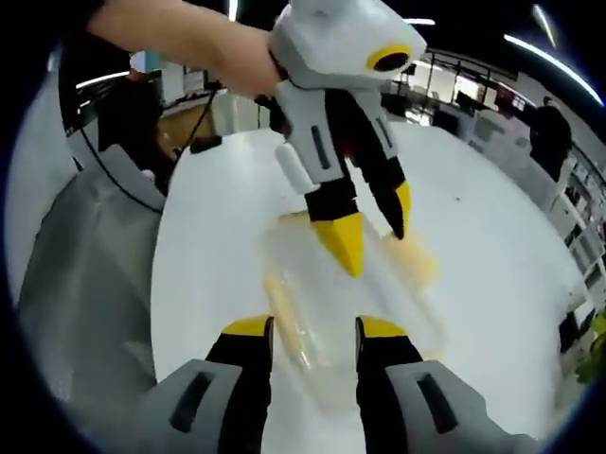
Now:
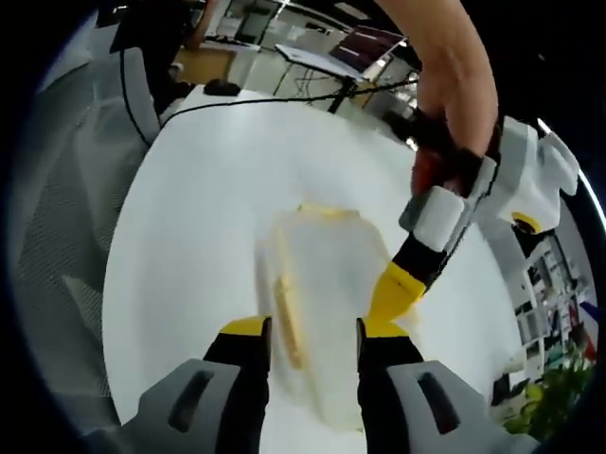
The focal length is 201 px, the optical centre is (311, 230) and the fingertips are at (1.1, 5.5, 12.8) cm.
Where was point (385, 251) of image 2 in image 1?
[375, 231]
